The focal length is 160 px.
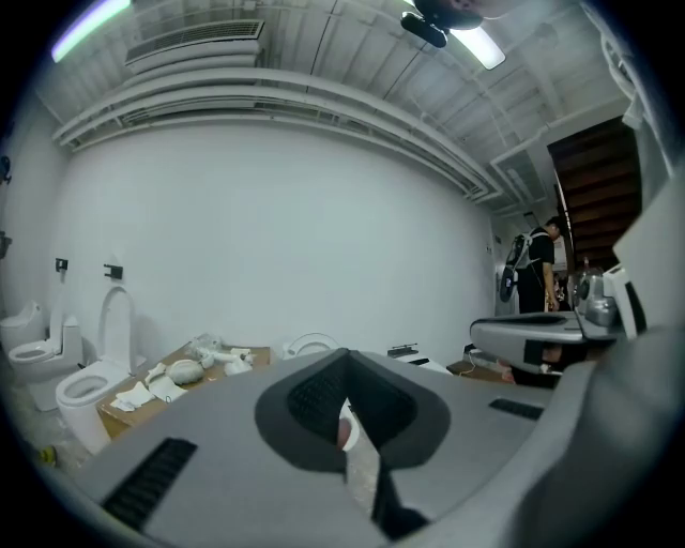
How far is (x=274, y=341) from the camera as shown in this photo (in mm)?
1015

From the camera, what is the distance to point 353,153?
1327 millimetres

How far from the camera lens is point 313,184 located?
1.178 m

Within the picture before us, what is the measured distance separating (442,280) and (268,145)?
6.958 feet

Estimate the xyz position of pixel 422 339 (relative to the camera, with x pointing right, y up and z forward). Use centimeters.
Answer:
(77.6, -66.6, 145.4)

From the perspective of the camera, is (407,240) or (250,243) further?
(407,240)

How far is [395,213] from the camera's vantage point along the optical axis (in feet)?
4.689

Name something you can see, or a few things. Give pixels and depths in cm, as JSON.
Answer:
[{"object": "raised seat", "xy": [309, 344], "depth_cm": 88.2}]

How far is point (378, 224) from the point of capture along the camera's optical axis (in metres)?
1.354

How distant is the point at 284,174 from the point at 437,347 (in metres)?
2.202

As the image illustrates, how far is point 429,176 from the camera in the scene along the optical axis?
1680 mm

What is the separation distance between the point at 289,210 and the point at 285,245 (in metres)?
0.270

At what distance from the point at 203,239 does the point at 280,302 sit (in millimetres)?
702

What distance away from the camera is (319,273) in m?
1.155

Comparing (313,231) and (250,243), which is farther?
(313,231)

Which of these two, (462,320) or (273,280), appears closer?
(273,280)

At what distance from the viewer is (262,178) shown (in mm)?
1048

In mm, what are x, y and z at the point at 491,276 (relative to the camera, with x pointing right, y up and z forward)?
(2384, -58, 2081)
